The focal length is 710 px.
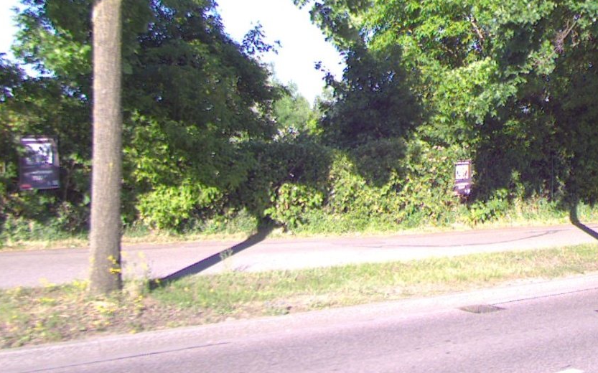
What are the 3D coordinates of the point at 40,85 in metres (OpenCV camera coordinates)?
(-4.54, -1.75, 13.65)

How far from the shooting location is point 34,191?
499 inches

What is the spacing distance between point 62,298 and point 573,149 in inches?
612

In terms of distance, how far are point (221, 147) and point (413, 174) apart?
4879 mm

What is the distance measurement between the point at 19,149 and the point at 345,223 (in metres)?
6.55

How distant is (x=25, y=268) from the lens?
1018 cm

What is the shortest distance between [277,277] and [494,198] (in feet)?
31.3

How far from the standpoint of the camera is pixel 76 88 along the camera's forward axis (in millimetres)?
14295

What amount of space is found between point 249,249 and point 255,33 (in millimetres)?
5348

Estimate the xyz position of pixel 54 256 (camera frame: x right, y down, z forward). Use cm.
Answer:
(-352, 99, 1124)

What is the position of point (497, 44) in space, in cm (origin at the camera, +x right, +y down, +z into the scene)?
(393, -271, 1366)

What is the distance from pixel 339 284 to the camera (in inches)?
367

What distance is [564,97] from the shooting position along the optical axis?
17.8 m

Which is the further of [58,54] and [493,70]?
[493,70]

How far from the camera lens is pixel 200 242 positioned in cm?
1308

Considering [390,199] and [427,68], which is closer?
[390,199]

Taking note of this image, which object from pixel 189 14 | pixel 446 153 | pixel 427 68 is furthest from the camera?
pixel 427 68

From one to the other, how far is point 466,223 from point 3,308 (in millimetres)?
11845

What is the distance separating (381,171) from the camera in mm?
16281

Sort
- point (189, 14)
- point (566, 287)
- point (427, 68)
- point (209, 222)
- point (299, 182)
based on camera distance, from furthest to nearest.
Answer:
point (427, 68) → point (189, 14) → point (299, 182) → point (209, 222) → point (566, 287)

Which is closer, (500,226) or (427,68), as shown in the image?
(500,226)

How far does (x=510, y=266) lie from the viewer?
36.1 ft

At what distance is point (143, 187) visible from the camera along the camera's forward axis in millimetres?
14072
